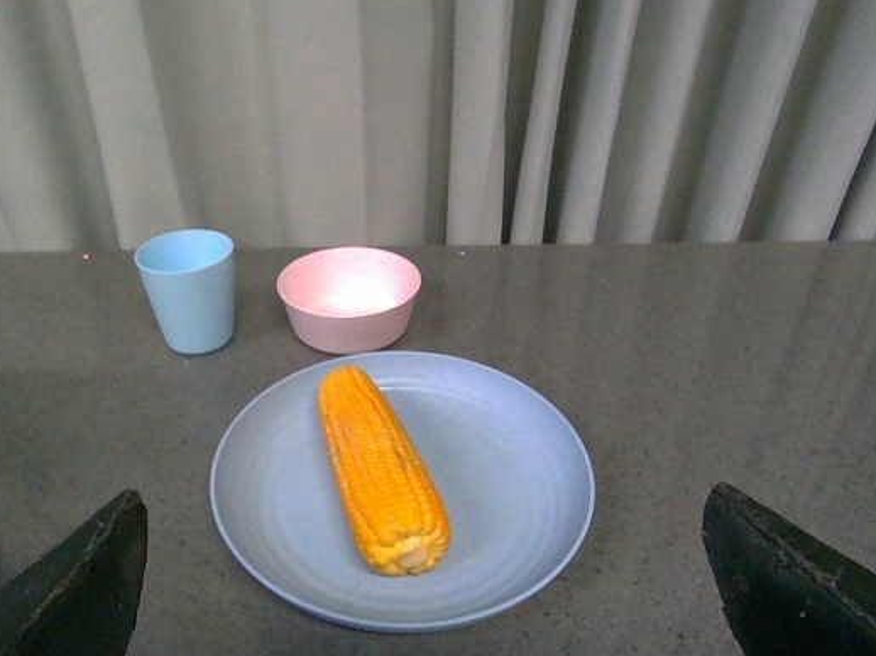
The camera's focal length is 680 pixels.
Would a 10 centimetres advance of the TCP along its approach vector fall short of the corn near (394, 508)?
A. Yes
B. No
A. Yes
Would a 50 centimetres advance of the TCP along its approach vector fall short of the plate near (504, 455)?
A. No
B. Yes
A. No
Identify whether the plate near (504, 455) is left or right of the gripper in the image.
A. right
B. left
A. right
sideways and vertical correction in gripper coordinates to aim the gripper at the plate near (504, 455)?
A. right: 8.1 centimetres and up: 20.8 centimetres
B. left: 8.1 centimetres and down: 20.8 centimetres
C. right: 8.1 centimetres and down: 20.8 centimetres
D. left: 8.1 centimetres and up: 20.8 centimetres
C. right: 8.1 centimetres and down: 20.8 centimetres
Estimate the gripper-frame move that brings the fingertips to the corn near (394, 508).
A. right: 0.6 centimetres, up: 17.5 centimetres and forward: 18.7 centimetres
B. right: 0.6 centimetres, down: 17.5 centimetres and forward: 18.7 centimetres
B. right: 0.6 centimetres, down: 17.5 centimetres and forward: 18.7 centimetres
